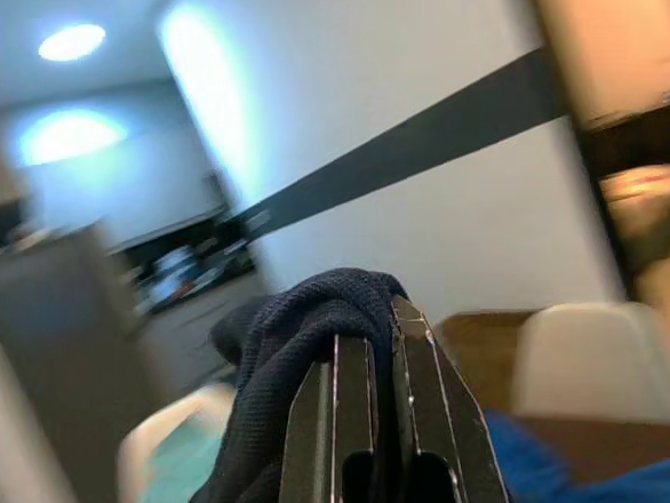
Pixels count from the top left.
The distance from the camera to point column 325, row 300 is 10.6 cm.
The direct distance between point column 373, row 376 and point column 416, row 453 works out to 1.7 cm.
From where the picture was taken, point column 488, row 480 is about 6.4 cm away.
Point column 373, row 376 lies at roughly 8.1 cm from the camera.
Measured point to point, point column 289, row 373 and point column 488, row 480 are 4.0 cm apart.
